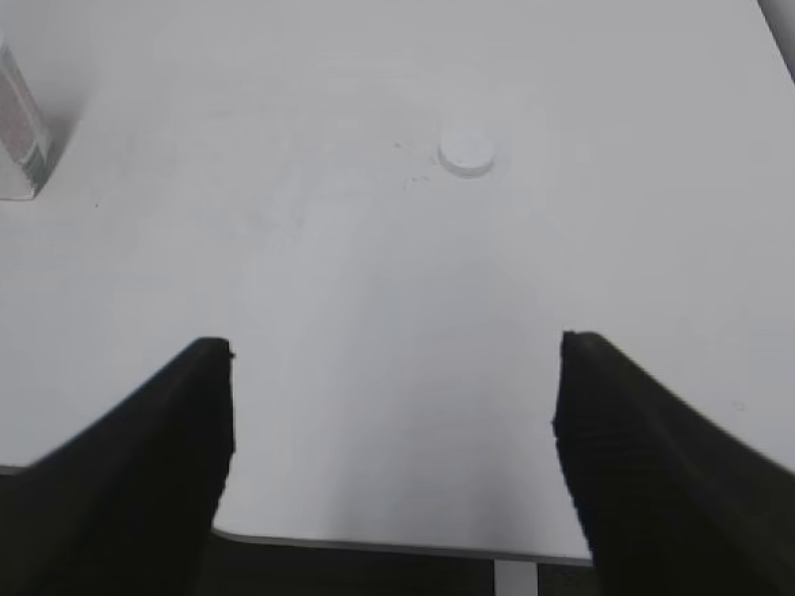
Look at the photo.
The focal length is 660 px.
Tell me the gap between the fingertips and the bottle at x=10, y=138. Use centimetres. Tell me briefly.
roughly 37.0 centimetres
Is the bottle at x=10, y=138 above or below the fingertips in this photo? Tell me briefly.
The bottle at x=10, y=138 appears above the fingertips in the photo.
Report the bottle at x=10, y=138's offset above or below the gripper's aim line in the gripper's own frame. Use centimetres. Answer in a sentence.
The TCP, moving up or down in the end effector's frame to center on the bottle at x=10, y=138, needs to go 3.3 centimetres down.
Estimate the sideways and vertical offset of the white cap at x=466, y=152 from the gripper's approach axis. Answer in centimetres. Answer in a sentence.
Move the gripper 5.5 centimetres right and 6.3 centimetres down.
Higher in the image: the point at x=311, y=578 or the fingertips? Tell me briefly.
The fingertips are higher in the image.
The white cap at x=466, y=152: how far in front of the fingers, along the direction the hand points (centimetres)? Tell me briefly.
Approximately 36.1 centimetres.
